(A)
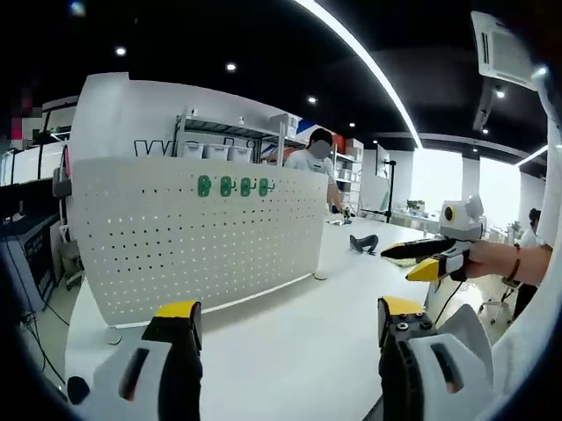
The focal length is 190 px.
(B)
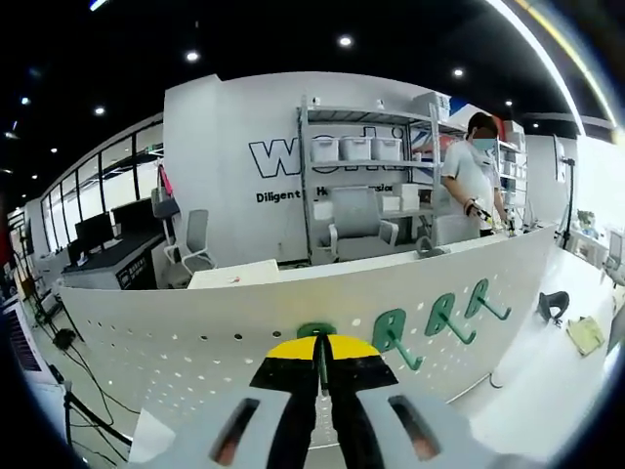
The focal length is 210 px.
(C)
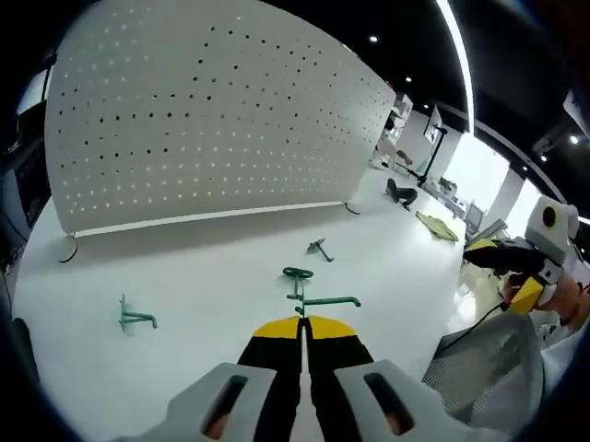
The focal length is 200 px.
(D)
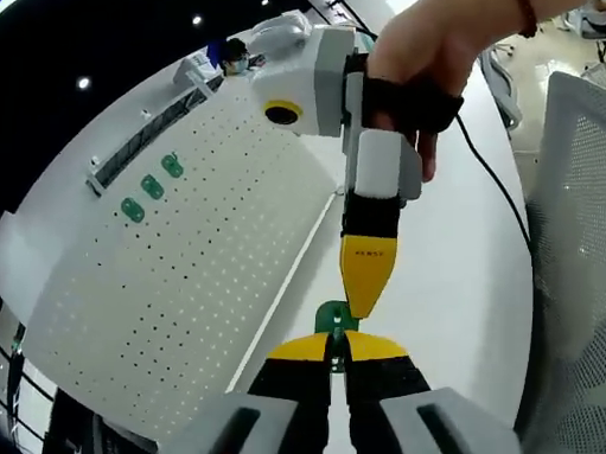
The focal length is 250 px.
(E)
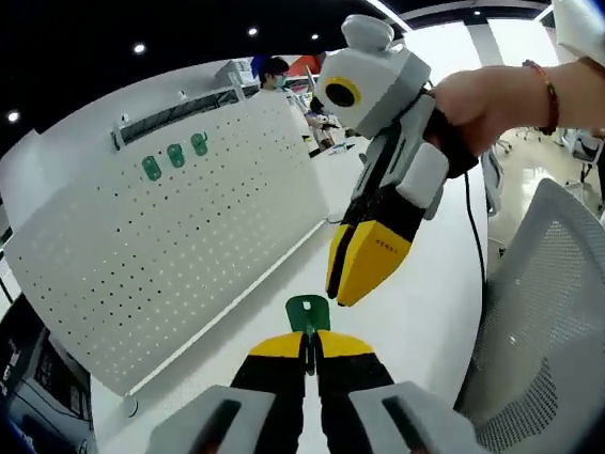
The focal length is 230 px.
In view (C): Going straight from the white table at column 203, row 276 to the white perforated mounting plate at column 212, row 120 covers 216 millimetres.
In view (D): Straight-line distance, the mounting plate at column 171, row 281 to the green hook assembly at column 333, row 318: 330 millimetres.
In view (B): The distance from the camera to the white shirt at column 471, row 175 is 1107 millimetres.
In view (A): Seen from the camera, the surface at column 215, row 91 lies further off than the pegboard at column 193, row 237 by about 2077 millimetres.
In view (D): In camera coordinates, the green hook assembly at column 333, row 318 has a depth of 127 millimetres.
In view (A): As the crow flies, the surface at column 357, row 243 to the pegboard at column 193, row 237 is 815 millimetres.
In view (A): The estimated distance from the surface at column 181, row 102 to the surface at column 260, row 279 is 2813 millimetres.
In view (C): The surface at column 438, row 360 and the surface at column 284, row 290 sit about 294 millimetres from each other.
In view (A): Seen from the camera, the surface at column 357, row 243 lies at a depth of 914 millimetres.
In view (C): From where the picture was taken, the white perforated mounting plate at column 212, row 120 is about 226 millimetres away.
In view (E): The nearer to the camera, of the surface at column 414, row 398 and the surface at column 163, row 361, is the surface at column 414, row 398.
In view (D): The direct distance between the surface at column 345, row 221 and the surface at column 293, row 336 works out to 326 millimetres.
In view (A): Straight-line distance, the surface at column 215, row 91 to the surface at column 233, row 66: 686 millimetres.
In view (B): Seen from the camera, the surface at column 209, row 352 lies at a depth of 117 millimetres.
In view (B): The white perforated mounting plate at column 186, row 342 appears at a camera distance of 112 millimetres.
